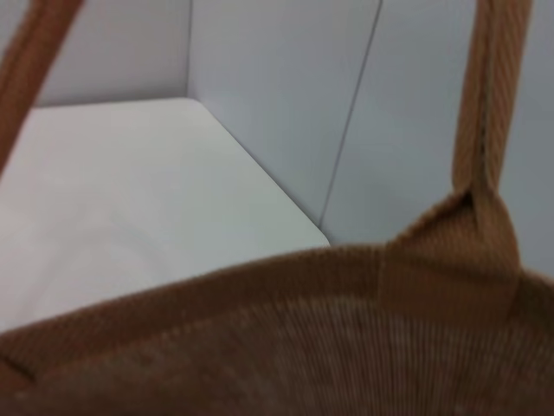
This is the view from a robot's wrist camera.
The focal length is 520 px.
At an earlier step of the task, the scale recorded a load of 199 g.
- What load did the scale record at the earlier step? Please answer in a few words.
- 199 g
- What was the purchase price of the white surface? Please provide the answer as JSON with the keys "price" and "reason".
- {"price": null, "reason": "The price cannot be determined from the photo."}
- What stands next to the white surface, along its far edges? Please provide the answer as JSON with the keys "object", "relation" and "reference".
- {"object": "grey panels", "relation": "next to", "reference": "white surface"}
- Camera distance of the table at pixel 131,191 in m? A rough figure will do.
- about 0.60 m
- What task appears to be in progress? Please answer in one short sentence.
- The task appears to involve handling a brown fabric bag, although the exact goal is not clear.
